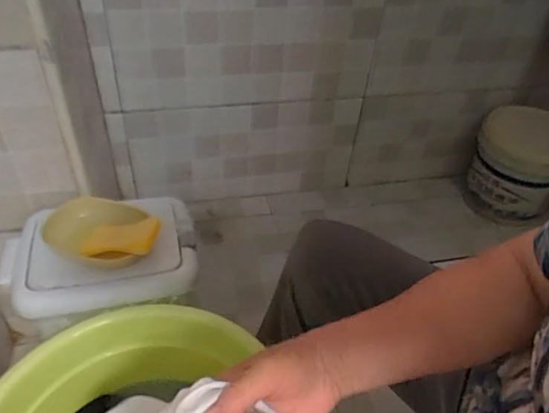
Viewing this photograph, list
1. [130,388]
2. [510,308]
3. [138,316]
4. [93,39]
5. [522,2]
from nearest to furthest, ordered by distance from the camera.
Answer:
[510,308], [138,316], [130,388], [93,39], [522,2]

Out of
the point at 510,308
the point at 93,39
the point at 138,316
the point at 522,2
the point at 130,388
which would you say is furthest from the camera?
the point at 522,2

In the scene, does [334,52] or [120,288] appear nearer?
[120,288]

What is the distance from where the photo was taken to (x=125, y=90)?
1022 millimetres

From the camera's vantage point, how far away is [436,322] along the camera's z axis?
1.189 feet

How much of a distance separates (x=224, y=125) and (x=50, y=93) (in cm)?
55.1

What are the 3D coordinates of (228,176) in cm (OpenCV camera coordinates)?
(-12.5, -8.0, 123.4)

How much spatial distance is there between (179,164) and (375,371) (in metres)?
0.92

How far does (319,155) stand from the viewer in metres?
1.26

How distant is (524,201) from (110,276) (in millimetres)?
1034

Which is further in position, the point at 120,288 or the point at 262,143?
the point at 262,143

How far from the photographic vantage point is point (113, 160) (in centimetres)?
108.9

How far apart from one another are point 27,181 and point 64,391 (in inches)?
12.27

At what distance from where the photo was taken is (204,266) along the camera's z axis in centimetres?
111.4

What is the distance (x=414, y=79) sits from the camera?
114.3 centimetres

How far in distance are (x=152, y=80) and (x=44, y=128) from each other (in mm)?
415

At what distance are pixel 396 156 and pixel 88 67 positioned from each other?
0.84 metres

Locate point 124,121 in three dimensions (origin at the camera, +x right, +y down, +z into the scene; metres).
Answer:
(-0.355, -0.201, 1.072)

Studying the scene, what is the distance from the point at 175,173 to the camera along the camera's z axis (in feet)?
3.92

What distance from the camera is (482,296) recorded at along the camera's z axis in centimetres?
35.9

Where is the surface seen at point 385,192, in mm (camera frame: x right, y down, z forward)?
(336, -43, 1378)

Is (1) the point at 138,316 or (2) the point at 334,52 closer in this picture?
(1) the point at 138,316

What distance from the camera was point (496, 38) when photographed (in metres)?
1.10
